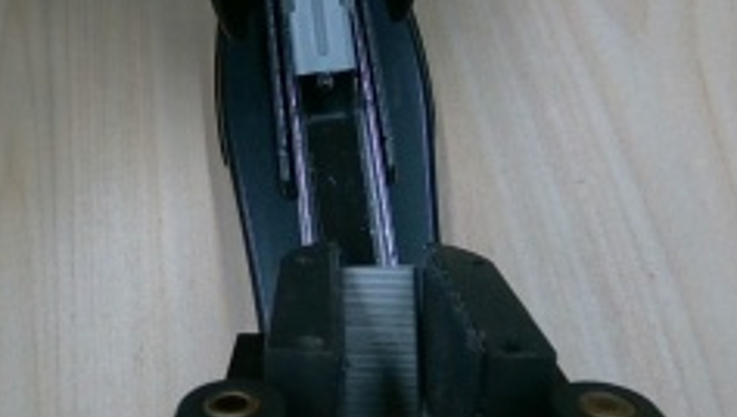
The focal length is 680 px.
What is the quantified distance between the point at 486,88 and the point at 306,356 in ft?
0.417

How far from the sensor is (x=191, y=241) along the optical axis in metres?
0.168

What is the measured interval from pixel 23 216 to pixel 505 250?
12.3cm

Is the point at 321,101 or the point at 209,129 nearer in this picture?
the point at 321,101

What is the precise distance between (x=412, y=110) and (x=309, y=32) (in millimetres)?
32

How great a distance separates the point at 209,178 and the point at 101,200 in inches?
1.13

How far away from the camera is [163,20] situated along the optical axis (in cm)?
19.1

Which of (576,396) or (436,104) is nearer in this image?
(576,396)

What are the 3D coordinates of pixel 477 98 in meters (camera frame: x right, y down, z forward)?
(0.028, -0.029, 0.184)

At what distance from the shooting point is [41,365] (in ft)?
0.509

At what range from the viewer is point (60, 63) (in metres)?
0.186

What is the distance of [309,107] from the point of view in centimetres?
14.1

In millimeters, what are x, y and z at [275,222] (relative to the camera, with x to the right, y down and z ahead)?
(-22, 3, 155)

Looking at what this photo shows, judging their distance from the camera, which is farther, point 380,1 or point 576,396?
point 380,1

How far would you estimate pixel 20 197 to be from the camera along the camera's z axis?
17.1 cm

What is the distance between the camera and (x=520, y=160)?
0.178 meters

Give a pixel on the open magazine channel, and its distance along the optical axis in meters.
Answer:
(334, 166), 0.139 meters

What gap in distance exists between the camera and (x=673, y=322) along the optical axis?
0.163 m
